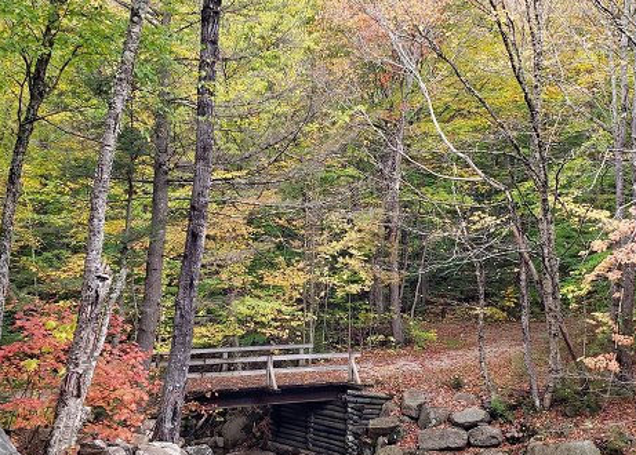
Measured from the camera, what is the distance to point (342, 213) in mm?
17717

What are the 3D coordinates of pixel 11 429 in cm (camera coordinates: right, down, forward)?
(-438, 289, 828)

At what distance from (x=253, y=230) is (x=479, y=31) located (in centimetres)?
834

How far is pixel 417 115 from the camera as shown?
66.6 ft

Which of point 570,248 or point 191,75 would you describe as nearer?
point 191,75

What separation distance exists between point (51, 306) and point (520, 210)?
1467 cm

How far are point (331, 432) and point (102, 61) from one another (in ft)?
37.6

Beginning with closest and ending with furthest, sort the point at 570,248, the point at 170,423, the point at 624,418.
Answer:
the point at 170,423
the point at 624,418
the point at 570,248

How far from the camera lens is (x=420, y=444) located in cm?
1332

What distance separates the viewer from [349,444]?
624 inches

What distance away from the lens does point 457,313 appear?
25.5m

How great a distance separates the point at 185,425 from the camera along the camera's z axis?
56.0ft

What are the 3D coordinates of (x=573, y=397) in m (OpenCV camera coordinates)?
(5.74, 3.84, 12.98)

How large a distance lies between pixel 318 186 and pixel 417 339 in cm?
712

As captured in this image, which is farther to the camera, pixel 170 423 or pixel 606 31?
pixel 606 31

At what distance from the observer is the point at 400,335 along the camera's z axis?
2111cm

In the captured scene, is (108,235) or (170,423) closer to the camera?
(170,423)

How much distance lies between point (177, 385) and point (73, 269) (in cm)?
732

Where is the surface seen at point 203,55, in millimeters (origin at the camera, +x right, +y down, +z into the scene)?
(-1858, -2775, 9784)

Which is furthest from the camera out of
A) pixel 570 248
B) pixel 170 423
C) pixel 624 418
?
pixel 570 248

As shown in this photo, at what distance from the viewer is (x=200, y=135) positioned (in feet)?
33.0

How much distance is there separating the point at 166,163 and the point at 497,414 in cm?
974

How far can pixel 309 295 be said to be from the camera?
792 inches
